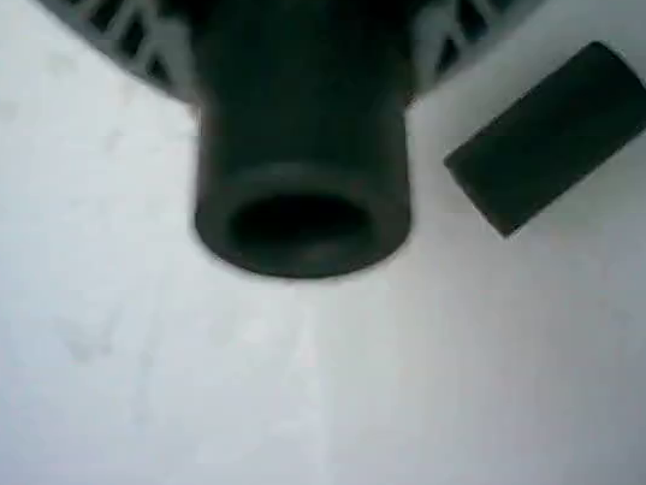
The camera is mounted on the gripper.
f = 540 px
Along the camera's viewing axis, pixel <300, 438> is 22 cm out.
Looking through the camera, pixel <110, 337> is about 23 cm away.
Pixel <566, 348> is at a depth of 22 cm.
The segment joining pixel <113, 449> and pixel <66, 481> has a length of 2 cm.
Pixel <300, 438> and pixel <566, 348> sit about 11 cm from each other.
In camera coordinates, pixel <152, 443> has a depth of 22 cm.
